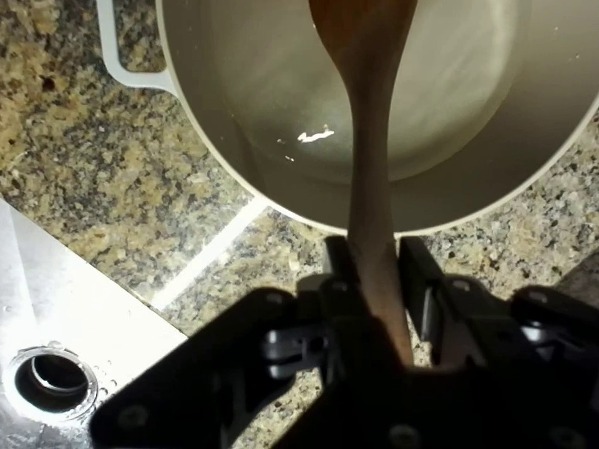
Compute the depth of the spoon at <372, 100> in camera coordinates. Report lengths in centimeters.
I'd say 17.6cm.

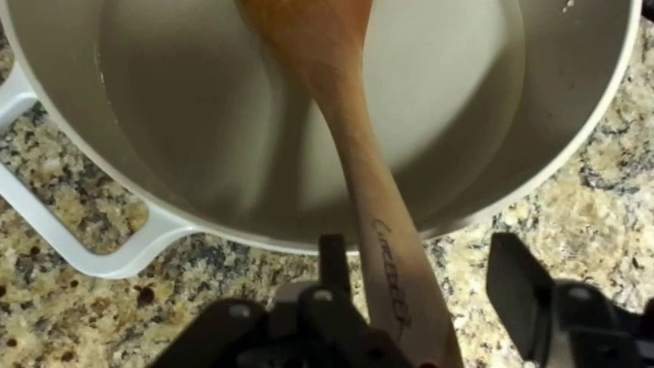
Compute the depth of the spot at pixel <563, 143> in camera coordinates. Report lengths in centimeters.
I'd say 21.0cm.

